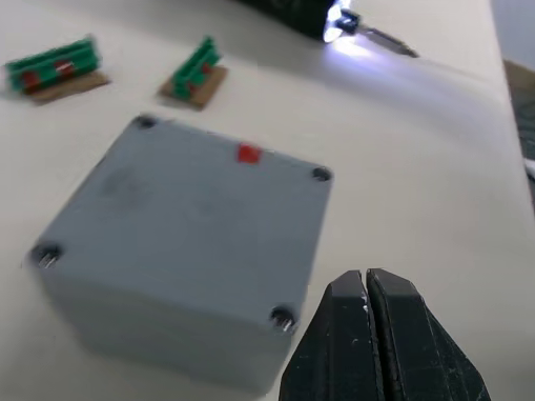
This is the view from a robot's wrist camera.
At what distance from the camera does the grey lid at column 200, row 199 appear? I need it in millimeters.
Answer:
126 millimeters
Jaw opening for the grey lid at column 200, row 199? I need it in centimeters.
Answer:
7.0 centimeters
